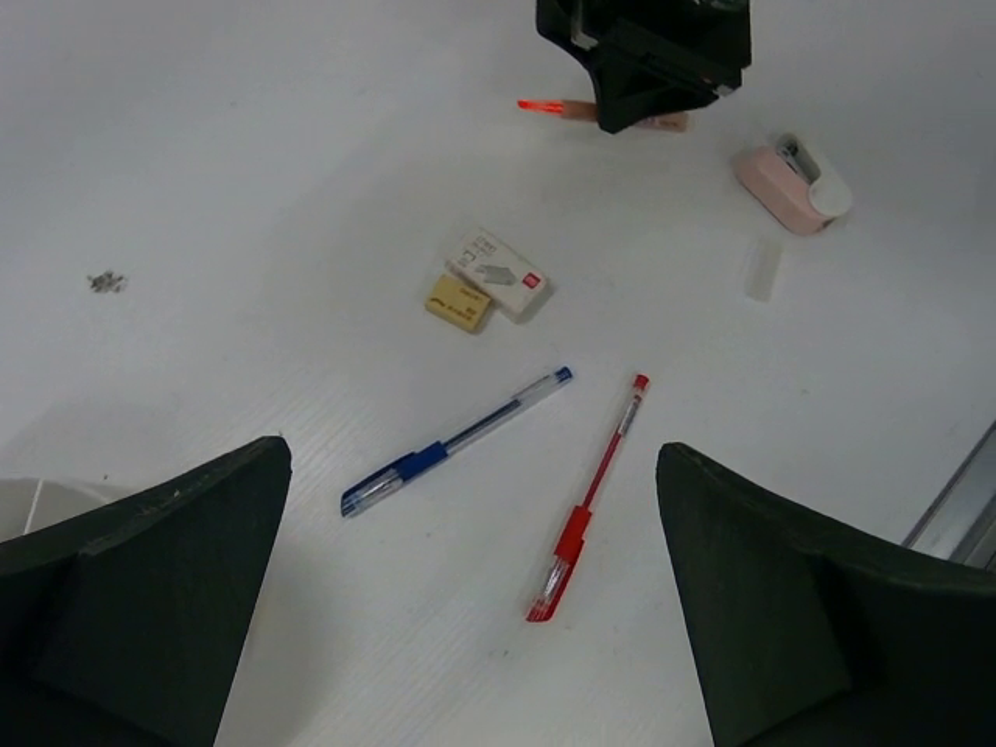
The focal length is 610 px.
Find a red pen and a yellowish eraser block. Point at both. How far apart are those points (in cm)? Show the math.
Red pen: at (573, 533), depth ≈ 32.5 cm
Yellowish eraser block: at (459, 302), depth ≈ 34.9 cm
Difference in the image plane ≈ 14.1 cm
Depth difference = 34.9 − 32.5 = 2.4 cm
Straight-line distance = √(difference in the image plane² + depth difference²) = √(14.1² + 2.4²) = 14.3 cm
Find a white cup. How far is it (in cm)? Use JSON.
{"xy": [35, 501], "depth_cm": 24.1}
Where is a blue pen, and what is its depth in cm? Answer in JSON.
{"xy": [456, 442], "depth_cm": 33.8}
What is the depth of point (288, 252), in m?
0.366
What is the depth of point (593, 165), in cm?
38.6
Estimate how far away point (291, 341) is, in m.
0.353
